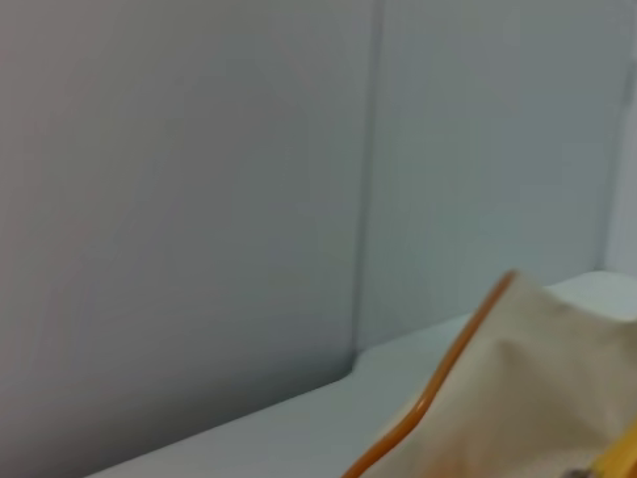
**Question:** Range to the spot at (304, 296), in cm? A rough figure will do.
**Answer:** 48

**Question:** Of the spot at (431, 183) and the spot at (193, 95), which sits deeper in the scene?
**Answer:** spot at (431, 183)

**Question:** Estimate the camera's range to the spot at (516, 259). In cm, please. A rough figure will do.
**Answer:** 68

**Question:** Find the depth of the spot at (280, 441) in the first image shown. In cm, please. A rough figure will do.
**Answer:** 40

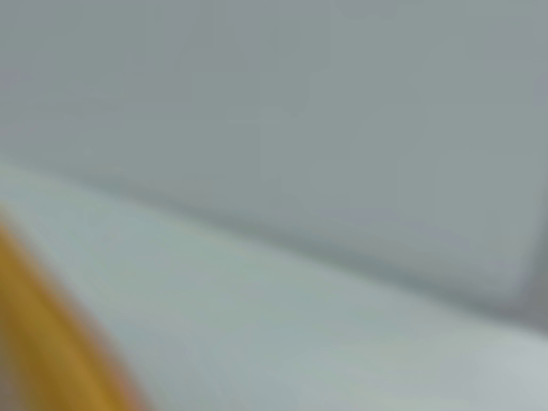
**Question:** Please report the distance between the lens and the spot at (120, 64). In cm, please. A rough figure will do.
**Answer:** 86

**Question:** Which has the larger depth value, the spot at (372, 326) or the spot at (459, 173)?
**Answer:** spot at (459, 173)

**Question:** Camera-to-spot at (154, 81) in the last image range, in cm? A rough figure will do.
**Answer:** 86

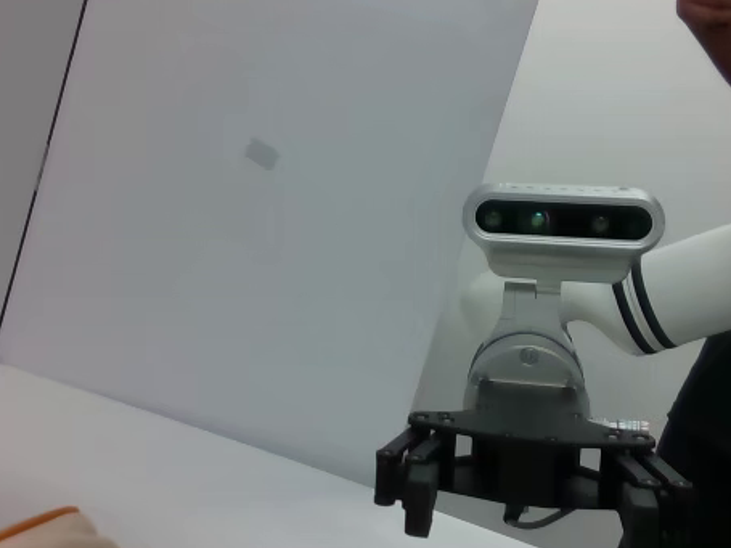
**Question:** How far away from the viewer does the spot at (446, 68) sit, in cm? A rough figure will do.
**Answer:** 87

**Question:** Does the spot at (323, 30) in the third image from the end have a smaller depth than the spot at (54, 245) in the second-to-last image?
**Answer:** yes

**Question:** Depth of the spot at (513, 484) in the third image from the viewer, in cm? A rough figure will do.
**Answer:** 44

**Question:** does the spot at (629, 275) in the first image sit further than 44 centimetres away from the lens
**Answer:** yes

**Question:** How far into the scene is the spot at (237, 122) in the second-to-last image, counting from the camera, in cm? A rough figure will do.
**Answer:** 85

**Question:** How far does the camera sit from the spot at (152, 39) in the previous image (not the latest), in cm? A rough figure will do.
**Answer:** 85

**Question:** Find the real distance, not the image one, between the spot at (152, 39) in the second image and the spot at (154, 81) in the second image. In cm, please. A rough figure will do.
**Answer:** 3

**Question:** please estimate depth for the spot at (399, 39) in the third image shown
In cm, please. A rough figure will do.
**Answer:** 88

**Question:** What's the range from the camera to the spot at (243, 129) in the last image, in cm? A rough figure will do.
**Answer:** 89

